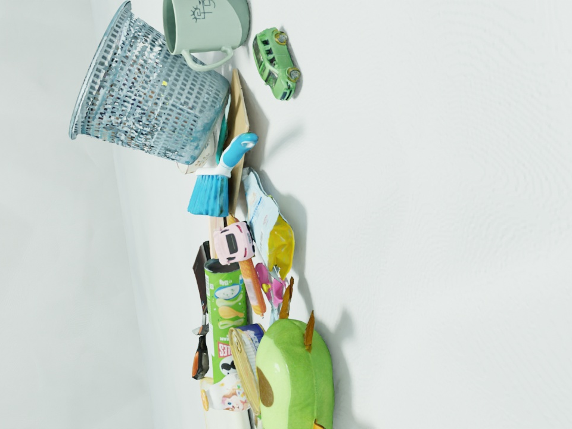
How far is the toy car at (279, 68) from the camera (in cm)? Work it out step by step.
Edges: (263, 30), (289, 99)
Actual span across the view ≈ 8.7 cm
Span in pixels = √((289 - 263)² + (99 - 30)²) = 74 px
Focal length ≈ 550 px
Depth = focal length × actual span / span in pixels = 550 × 8.7 / 74 = 64.7 cm
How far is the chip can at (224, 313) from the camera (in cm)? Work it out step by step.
Edges: (214, 258), (223, 378)
Actual span across the view ≈ 20.9 cm
Span in pixels = √((223 - 214)² + (378 - 258)²) = 120 px
Depth = focal length × actual span / span in pixels = 550 × 20.9 / 120 = 95.8 cm
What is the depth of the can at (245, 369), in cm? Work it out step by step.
Edges: (258, 323), (254, 415)
Actual span across the view ≈ 14.5 cm
Span in pixels = √((258 - 254)² + (415 - 323)²) = 92 px
Depth = focal length × actual span / span in pixels = 550 × 14.5 / 92 = 86.7 cm
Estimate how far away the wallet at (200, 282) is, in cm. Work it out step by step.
Edges: (207, 241), (203, 314)
Actual span across the view ≈ 15.6 cm
Span in pixels = √((207 - 203)² + (314 - 241)²) = 73 px
Depth = focal length × actual span / span in pixels = 550 × 15.6 / 73 = 117.5 cm
